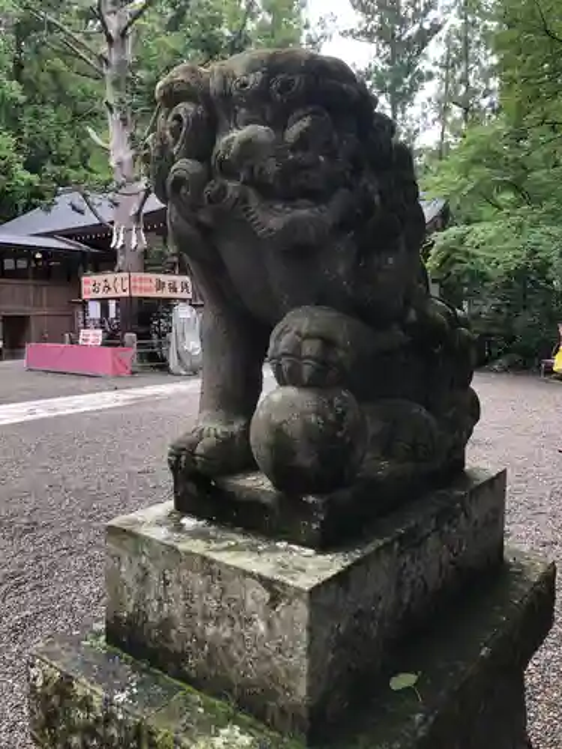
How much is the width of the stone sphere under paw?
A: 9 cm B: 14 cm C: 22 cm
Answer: C
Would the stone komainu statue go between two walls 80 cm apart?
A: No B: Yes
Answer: B
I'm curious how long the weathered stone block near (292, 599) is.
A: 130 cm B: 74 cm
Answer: B
